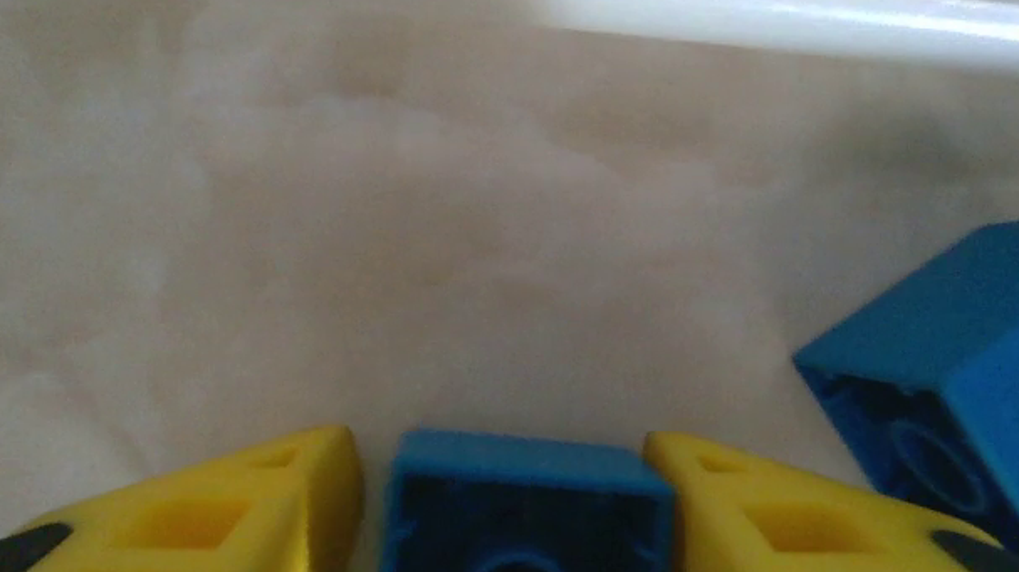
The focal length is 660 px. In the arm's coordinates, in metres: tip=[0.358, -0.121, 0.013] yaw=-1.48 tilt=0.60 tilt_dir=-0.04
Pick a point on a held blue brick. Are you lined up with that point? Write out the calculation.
Held blue brick: at (526, 535)
Spot straight below the gripper: (498, 462)
Error right in the image ≈ 0.003 m
Error up in the image ≈ -0.009 m
Image right, in the arm's axes = (cos(yaw), sin(yaw)) = (cos(-1.48), sin(-1.48)) = (0.091, -0.996)
Image up, in the arm's axes = (-sin(yaw), cos(yaw)) = (0.996, 0.091)
Move = error right · image right + error up · image up = 0.003 · (0.091, -0.996) + (-0.009) · (0.996, 0.091) = (-0.009, -0.004) m
New position = tip + move = (0.358, -0.121) + (-0.009, -0.004) = (0.349, -0.125) m
Length of the move = √((-0.009)² + (-0.004)²) = 0.010 m
Lined up (within 0.02 m)? 0.010 < 0.02, so yes
